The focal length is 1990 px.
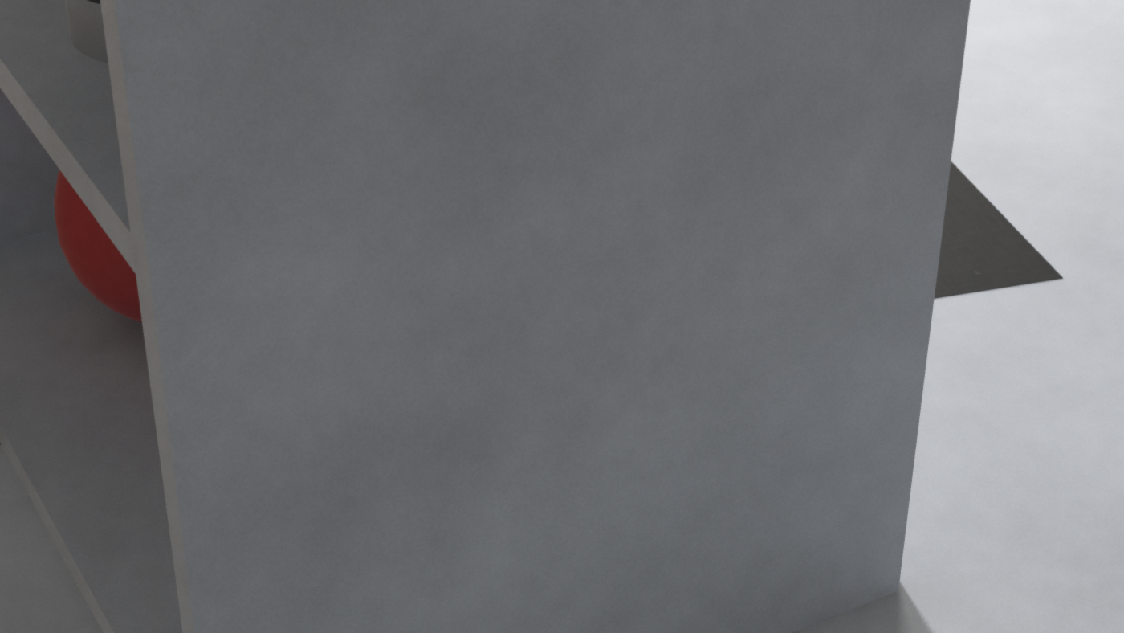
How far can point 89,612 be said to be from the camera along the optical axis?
21.93 inches

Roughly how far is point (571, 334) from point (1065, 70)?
1.533 ft

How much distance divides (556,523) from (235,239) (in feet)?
0.410

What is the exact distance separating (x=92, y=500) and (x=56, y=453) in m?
0.028

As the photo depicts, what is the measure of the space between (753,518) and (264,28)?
206 millimetres

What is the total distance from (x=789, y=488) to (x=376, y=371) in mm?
137

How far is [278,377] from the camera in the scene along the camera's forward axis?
1.381ft

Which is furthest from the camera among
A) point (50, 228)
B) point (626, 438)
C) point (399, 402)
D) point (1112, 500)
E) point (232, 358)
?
point (50, 228)

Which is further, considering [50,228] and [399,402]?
[50,228]

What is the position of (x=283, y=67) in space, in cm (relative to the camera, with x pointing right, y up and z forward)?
(-5.4, 4.8, 38.6)

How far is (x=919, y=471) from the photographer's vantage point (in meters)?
0.614

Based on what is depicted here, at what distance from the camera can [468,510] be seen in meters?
0.467

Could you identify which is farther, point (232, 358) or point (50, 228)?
point (50, 228)

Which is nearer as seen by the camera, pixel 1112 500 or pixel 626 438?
pixel 626 438

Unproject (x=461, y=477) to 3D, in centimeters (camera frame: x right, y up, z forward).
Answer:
(-2.3, -3.7, 46.1)

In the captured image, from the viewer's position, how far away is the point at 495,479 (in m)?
0.466

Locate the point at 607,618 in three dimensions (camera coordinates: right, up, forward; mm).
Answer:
(12, -77, 509)

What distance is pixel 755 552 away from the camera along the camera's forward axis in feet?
1.726

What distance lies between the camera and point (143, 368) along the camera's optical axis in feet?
2.108

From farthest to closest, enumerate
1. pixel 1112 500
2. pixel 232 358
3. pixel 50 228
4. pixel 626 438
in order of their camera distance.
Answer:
pixel 50 228, pixel 1112 500, pixel 626 438, pixel 232 358

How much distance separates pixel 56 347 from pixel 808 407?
0.888 ft

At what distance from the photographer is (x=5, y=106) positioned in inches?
27.01

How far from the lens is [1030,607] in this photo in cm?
56.0
